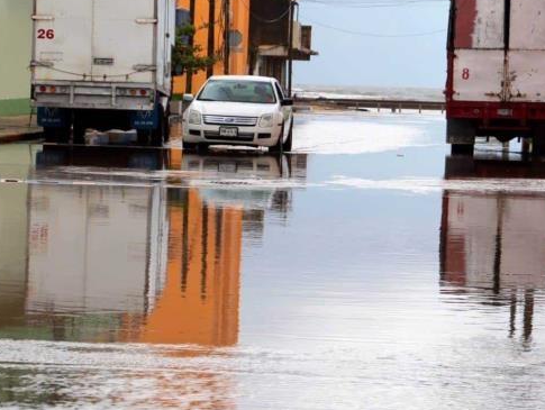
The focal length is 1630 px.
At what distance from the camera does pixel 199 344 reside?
918cm

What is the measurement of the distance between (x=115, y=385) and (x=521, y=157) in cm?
2891

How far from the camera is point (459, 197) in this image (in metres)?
22.1

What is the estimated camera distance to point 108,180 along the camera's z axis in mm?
23141

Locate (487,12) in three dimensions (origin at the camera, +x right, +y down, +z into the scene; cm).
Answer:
(463, -415, 3516)

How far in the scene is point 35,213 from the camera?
17.3 metres

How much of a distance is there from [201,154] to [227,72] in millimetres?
45890

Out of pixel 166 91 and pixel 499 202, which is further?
pixel 166 91

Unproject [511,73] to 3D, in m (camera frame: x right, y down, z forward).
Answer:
(5.17, -2.84, 35.18)

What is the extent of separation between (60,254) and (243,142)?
1913 cm

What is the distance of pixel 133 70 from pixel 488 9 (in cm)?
787

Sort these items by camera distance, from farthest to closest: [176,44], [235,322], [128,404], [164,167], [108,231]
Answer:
[176,44] → [164,167] → [108,231] → [235,322] → [128,404]

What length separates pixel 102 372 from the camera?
8.22m

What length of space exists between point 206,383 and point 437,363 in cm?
146

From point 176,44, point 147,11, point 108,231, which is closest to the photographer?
point 108,231

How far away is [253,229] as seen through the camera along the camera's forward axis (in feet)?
53.4

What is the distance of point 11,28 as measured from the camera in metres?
47.7

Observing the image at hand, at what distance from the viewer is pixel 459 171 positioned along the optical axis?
1152 inches

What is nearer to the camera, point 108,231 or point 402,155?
point 108,231

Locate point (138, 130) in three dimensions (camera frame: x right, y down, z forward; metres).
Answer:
(-2.85, -1.58, 34.93)

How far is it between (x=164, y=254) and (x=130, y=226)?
2443 mm

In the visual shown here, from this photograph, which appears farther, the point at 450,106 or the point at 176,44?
the point at 176,44

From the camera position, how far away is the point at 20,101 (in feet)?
162
